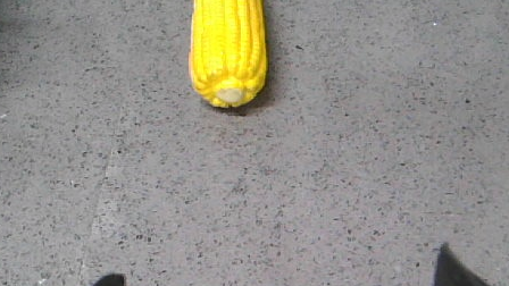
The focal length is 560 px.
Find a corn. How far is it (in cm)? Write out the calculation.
Location: (227, 56)
Endpoints: (192, 19), (263, 19)
Apparent span = 263 - 192 = 71 px
Physical span ~ 4.9 cm
Distance = focal length * physical span / apparent span = 560 * 4.9 / 71 = 38.6 cm
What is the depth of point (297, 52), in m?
0.42
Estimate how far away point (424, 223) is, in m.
0.33
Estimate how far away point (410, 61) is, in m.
0.41
